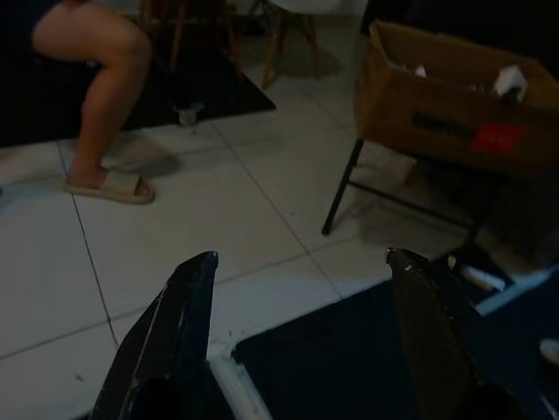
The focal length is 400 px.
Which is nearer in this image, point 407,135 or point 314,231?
point 407,135

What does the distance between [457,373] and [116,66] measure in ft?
3.276

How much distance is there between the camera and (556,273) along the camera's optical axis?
1.206 m

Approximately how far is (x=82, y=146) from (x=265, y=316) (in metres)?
0.636

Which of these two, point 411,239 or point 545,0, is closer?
point 545,0

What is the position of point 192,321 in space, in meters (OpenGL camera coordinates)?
(-0.018, -0.023, -0.080)

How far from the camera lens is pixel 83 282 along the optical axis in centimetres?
90.8

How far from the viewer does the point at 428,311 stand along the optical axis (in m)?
0.083

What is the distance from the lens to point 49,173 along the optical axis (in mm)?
1121

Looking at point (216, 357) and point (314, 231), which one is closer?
point (216, 357)

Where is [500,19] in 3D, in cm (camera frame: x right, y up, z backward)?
(54.1, 46.6, -96.9)

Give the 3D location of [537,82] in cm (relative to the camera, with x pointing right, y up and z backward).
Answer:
(60.7, 30.0, -93.6)

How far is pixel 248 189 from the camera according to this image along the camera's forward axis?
4.028 feet

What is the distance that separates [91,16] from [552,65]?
1.104 metres

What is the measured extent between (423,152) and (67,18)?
0.847m

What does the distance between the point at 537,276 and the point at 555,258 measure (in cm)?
7.4

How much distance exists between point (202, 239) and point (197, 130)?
0.502 meters

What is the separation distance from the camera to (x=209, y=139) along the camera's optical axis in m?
1.373

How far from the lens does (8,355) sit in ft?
2.543

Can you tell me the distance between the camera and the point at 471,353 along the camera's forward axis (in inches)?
2.74

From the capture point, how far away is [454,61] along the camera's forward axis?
38.01 inches
